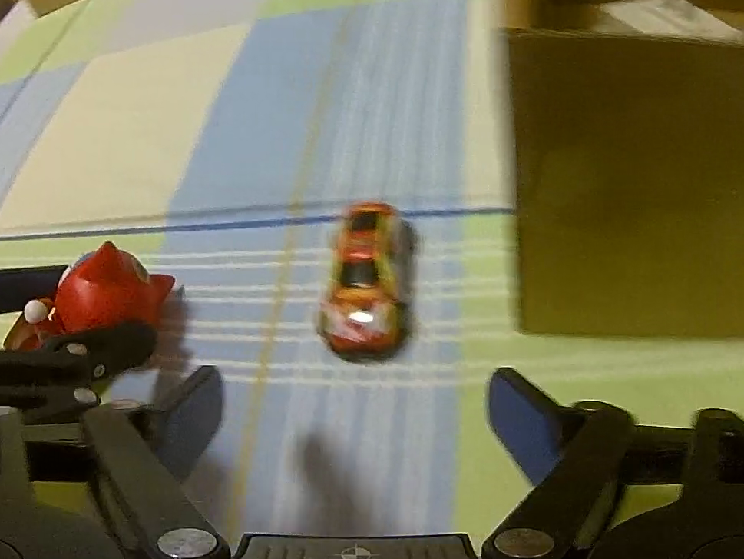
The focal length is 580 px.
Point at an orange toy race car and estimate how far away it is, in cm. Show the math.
Position in the image: (362, 320)
Edges: (331, 279), (409, 282)
Apparent size = sqrt((409 - 331)^2 + (282 - 279)^2) = 78 px
True size ≈ 2.9 cm
Depth = focal length * true size / apparent size = 580 * 2.9 / 78 = 21.6 cm
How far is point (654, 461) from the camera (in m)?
0.077
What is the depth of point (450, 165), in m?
0.252
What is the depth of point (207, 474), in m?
0.194
